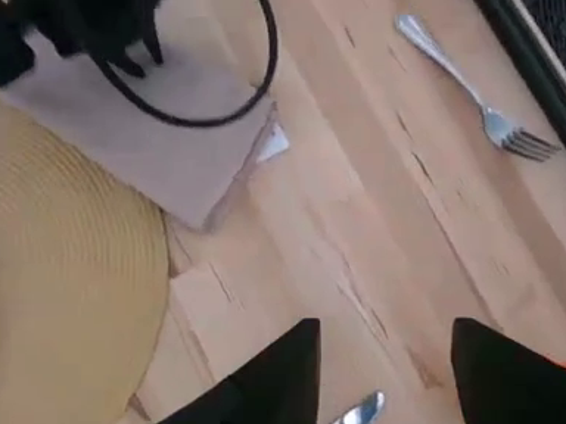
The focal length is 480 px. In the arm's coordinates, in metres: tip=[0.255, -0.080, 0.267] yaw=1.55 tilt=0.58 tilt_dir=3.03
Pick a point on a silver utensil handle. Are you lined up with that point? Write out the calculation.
Silver utensil handle: pixel (411, 27)
Spot straight below the gripper: (334, 353)
Error right in the picture ≈ 0.069 m
Error up in the picture ≈ 0.293 m
Picture right, in the arm's axes = (cos(yaw), sin(yaw)) = (cos(1.55), sin(1.55)) = (0.021, 1.000)
Picture up, in the arm's axes = (-sin(yaw), cos(yaw)) = (-1.000, 0.021)
Move = error right * picture right + error up * picture up = 0.069 * (0.021, 1.000) + 0.293 * (-1.000, 0.021) = (-0.292, 0.075) m
Goal = tip + move = (0.255, -0.080) + (-0.292, 0.075) = (-0.037, -0.005) m
Distance to move = sqrt((-0.292)^2 + 0.075^2) = 0.301 m
Lined up (within 0.02 m)? 0.301 >= 0.02, so no
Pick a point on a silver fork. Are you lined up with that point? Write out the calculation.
Silver fork: pixel (509, 137)
Spot straight below the gripper: (334, 353)
Error right in the picture ≈ 0.155 m
Error up in the picture ≈ 0.189 m
Picture right, in the arm's axes = (cos(yaw), sin(yaw)) = (cos(1.55), sin(1.55)) = (0.021, 1.000)
Picture up, in the arm's axes = (-sin(yaw), cos(yaw)) = (-1.000, 0.021)
Move = error right * picture right + error up * picture up = 0.155 * (0.021, 1.000) + 0.189 * (-1.000, 0.021) = (-0.186, 0.159) m
Goal = tip + move = (0.255, -0.080) + (-0.186, 0.159) = (0.069, 0.079) m
Distance to move = sqrt((-0.186)^2 + 0.159^2) = 0.245 m
Lined up (within 0.02 m)? 0.245 >= 0.02, so no
